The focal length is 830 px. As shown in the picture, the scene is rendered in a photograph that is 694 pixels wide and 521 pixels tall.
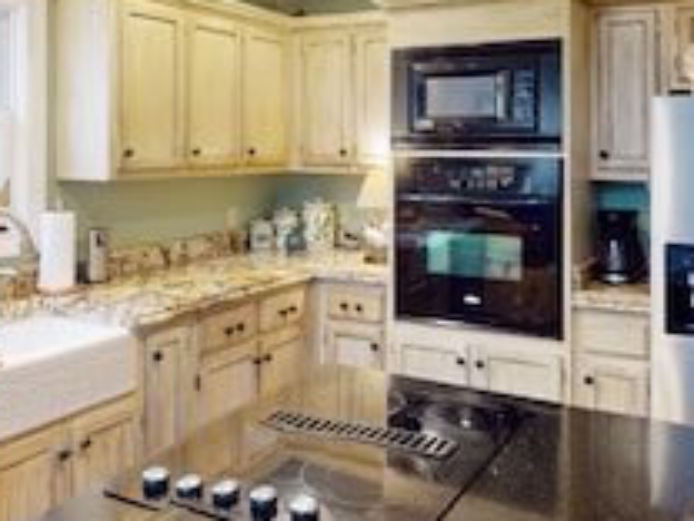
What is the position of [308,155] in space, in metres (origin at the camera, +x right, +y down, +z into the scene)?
(-0.21, -0.57, 4.33)

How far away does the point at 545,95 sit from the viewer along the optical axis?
3358 mm

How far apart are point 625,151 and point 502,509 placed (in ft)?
8.10

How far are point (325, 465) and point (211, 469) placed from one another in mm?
209

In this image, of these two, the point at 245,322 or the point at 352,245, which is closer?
the point at 245,322

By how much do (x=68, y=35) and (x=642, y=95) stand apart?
2.43 m

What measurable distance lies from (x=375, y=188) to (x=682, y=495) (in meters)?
2.61

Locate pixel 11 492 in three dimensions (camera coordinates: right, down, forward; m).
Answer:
(-0.98, 0.65, 2.51)

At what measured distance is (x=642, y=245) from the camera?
12.2 feet

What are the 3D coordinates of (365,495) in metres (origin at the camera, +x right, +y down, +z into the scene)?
(0.03, 0.39, 1.49)

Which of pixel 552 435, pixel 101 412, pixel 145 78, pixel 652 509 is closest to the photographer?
pixel 652 509

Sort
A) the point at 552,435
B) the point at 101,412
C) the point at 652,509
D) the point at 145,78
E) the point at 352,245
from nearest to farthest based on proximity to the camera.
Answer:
the point at 652,509
the point at 552,435
the point at 101,412
the point at 145,78
the point at 352,245

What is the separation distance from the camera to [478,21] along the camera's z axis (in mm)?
3461

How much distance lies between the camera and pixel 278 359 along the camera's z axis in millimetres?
3796

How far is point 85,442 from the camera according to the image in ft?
9.09

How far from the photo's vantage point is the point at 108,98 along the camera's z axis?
10.6 ft

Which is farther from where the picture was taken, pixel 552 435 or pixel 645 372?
pixel 645 372

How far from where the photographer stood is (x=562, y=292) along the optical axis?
11.2 feet

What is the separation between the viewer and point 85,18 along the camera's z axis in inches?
127

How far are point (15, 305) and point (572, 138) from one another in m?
2.28

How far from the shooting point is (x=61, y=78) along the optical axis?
3326mm

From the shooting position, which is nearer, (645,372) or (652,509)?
(652,509)

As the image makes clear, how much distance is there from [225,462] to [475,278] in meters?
2.14
